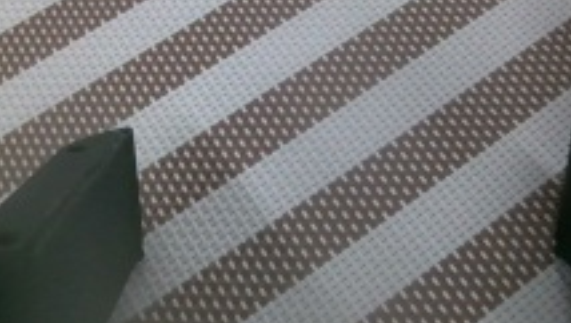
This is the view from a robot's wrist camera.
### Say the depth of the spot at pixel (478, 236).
around 10.4 centimeters

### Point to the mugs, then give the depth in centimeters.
no mugs visible

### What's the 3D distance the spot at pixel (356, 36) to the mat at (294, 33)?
around 1.3 centimeters

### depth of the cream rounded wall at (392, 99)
no cream rounded wall visible

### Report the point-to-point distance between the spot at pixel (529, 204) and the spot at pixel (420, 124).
around 2.5 centimeters

